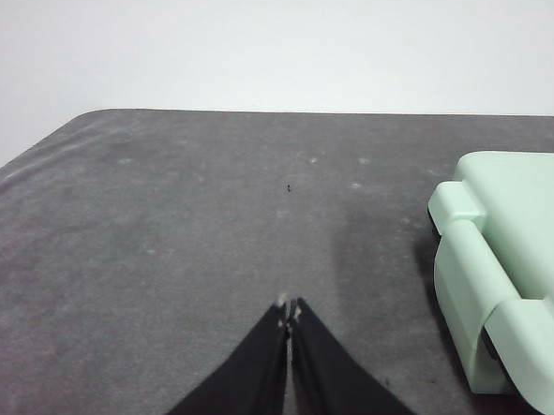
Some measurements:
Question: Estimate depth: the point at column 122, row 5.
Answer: 25.1 inches.

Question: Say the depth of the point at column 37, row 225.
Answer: 16.2 inches.

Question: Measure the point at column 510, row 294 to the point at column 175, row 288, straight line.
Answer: 9.0 inches.

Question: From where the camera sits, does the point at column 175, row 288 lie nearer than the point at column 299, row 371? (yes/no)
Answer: No.

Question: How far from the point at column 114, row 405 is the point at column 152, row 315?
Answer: 2.8 inches.

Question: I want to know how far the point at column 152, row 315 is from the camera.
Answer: 12.0 inches.

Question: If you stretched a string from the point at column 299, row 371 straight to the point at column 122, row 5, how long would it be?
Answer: 26.7 inches.

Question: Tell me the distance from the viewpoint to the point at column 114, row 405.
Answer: 9.6 inches.

